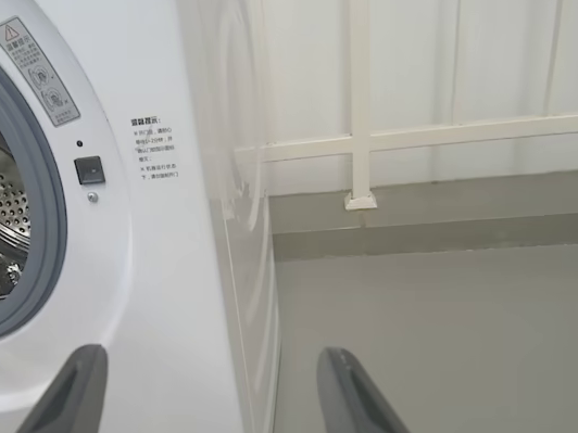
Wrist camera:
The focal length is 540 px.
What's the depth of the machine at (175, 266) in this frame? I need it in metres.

Roughly 0.423 metres from the viewpoint.

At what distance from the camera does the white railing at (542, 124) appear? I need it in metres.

Somewhere near 1.203 metres.

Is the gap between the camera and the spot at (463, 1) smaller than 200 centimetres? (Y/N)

Y.

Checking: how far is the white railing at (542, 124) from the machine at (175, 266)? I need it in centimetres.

They're about 100.4 centimetres apart.

